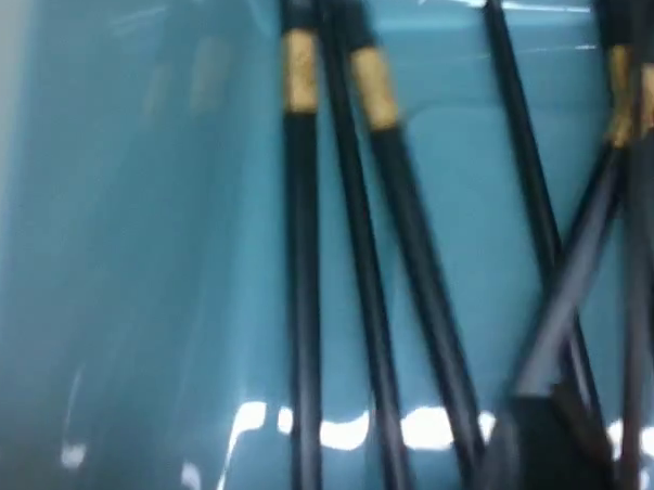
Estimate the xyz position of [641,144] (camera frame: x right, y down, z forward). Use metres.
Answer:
(0.066, -0.021, 0.207)

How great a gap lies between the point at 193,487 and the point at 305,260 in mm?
52

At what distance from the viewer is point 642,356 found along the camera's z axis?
0.652 ft

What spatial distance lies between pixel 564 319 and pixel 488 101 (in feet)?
0.174

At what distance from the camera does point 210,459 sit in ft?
0.673

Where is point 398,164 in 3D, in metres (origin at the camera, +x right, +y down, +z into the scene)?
(0.016, -0.018, 0.213)

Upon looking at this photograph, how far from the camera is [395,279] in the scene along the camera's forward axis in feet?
0.697

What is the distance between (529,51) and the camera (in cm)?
22.2

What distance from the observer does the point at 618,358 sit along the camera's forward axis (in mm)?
203

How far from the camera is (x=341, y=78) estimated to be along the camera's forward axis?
0.221m

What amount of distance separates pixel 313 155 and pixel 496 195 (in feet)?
0.135

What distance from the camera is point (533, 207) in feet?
0.691

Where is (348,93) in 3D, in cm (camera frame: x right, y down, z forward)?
(0.5, -3.4, 22.1)

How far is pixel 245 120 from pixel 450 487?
0.300 feet

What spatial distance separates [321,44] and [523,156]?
53 mm

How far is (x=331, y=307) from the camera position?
0.212m

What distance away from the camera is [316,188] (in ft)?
0.709

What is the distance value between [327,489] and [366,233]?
5.4 centimetres
